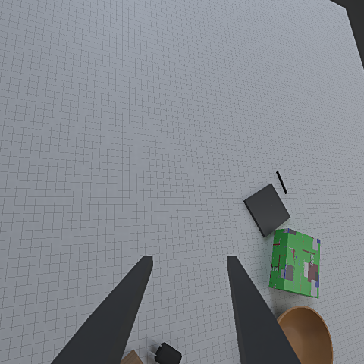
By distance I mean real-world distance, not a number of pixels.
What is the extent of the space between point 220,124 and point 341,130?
0.402 metres

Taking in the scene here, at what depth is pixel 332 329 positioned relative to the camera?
46.2 centimetres

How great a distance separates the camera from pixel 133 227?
389 mm

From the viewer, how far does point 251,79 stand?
1.884ft

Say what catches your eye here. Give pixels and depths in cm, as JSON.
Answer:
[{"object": "tile", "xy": [267, 209], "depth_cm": 47.8}, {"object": "box", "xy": [295, 263], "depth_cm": 42.6}, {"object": "charger", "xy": [166, 354], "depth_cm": 34.1}, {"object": "bowl", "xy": [307, 335], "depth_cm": 43.0}]

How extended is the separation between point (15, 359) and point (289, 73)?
77.1 centimetres

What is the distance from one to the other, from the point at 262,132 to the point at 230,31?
0.274 metres

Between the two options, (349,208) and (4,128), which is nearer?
(4,128)

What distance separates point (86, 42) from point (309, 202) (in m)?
0.553

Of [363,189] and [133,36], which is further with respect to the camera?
[363,189]

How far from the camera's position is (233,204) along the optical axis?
46.2cm

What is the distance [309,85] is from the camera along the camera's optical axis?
65.2cm

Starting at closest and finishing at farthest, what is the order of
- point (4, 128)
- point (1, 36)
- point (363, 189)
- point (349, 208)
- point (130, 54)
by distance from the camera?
point (4, 128) < point (1, 36) < point (130, 54) < point (349, 208) < point (363, 189)

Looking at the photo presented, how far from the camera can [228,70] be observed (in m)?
0.555

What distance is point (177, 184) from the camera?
43.4cm

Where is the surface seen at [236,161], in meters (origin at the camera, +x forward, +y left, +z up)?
(0.492, -0.113, 0.042)

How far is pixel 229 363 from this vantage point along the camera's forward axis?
38.0 centimetres

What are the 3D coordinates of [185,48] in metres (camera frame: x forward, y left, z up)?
(0.527, -0.009, 0.290)
